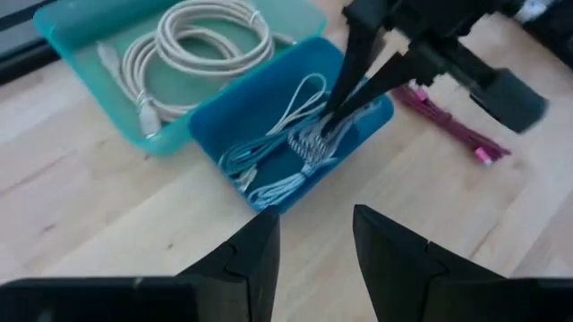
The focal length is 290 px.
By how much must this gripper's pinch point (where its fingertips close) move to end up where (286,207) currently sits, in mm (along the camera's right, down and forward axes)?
(-12, 27, 193)

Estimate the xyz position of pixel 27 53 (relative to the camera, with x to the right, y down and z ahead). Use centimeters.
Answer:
(-29.3, -12.4, 32.2)

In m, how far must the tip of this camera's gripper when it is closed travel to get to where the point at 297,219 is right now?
0.21

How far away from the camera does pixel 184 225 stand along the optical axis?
301 mm

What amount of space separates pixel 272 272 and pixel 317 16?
1.092 feet

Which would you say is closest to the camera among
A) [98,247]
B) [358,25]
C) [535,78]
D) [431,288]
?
[431,288]

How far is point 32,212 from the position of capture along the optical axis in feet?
0.94

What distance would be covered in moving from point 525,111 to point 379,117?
164mm

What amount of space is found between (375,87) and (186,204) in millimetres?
223

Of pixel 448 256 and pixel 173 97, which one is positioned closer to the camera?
pixel 448 256

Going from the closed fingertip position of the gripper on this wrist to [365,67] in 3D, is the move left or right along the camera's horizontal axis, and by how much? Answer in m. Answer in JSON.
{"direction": "right", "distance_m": 0.043}

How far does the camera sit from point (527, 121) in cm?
16.3

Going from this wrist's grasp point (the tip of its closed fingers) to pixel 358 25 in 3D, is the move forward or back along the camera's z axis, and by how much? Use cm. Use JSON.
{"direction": "forward", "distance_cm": 7.3}

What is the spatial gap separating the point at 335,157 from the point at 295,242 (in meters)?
0.10

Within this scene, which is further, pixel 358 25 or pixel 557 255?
pixel 557 255

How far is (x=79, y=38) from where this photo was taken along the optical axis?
0.33 meters

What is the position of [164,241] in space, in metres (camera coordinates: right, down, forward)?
(-0.127, 0.078, 0.294)

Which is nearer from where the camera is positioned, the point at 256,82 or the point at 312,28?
the point at 256,82

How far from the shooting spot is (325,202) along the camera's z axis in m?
0.33

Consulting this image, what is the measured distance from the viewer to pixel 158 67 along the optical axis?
0.35 m

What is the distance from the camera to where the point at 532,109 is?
0.16m

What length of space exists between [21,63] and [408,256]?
43.5 centimetres

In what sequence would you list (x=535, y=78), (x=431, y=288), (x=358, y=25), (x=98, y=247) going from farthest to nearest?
(x=535, y=78), (x=98, y=247), (x=358, y=25), (x=431, y=288)

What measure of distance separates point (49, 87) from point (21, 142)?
71 millimetres

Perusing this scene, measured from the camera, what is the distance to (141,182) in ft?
1.02

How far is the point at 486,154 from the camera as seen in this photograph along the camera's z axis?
0.37m

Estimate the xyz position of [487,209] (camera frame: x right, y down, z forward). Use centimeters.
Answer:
(24.7, 5.7, 35.7)
